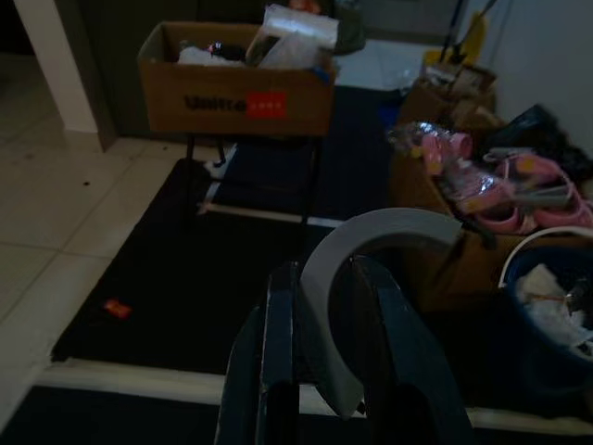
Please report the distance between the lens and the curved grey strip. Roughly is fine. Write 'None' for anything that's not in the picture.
10 centimetres.
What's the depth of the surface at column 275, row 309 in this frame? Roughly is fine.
8 centimetres.
